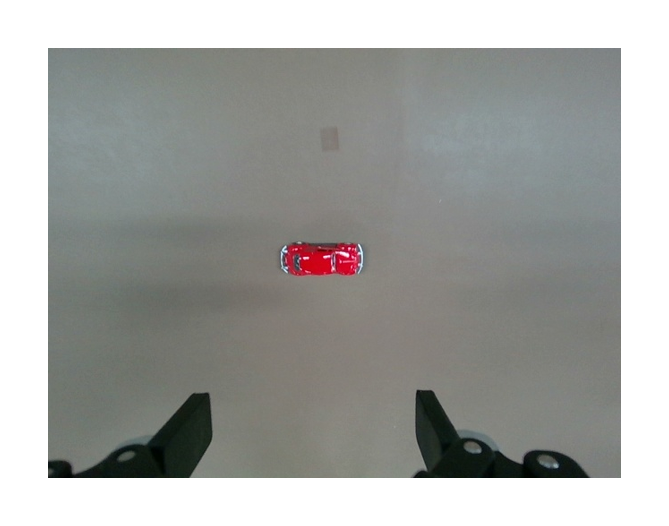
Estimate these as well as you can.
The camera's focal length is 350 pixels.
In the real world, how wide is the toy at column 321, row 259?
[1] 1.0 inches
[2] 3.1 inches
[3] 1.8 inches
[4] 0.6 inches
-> 3
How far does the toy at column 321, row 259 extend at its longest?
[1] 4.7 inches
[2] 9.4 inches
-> 1
